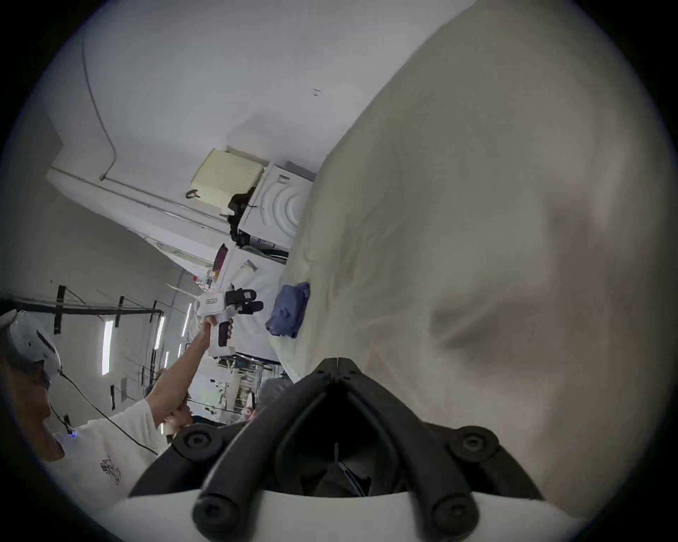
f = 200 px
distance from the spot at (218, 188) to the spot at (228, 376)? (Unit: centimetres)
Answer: I get 362.6 centimetres.
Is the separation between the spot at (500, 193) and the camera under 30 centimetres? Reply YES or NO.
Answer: YES
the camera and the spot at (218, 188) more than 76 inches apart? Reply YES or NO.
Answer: NO
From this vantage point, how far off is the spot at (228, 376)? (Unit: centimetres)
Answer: 322.1 centimetres from the camera.
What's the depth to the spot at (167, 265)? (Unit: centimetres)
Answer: Estimated at 430.5 centimetres.
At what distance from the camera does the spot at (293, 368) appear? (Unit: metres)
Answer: Roughly 0.478 metres.
